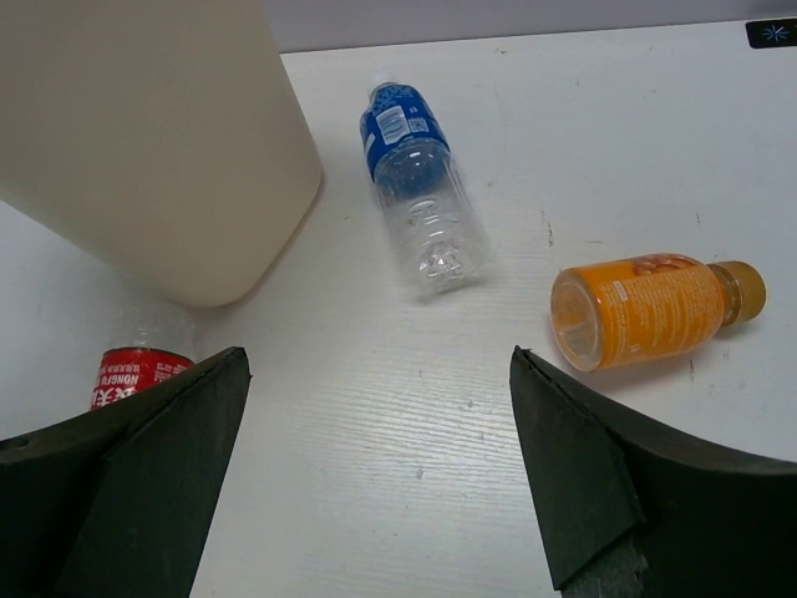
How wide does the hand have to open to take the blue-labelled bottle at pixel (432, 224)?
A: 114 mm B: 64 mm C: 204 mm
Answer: B
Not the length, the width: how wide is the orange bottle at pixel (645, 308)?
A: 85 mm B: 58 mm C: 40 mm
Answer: B
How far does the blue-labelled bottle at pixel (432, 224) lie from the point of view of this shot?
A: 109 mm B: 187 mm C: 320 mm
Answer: C
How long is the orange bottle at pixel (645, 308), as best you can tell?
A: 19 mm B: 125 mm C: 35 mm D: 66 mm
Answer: B
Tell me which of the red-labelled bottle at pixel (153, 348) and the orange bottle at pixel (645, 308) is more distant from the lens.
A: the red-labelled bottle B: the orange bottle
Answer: A
